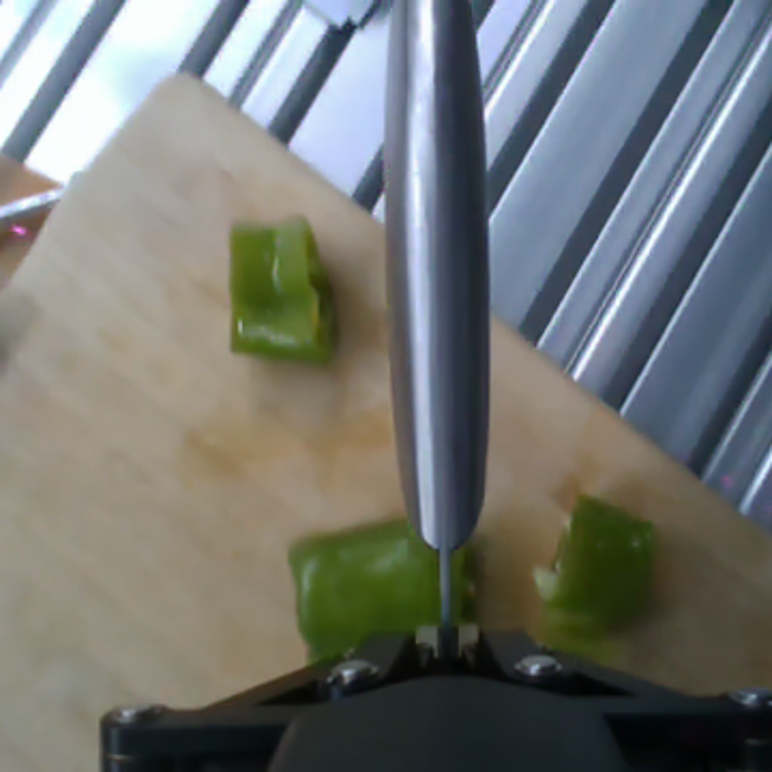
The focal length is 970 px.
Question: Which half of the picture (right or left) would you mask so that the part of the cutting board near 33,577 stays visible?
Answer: Right

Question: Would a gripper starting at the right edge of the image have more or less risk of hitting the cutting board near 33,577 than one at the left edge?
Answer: Less

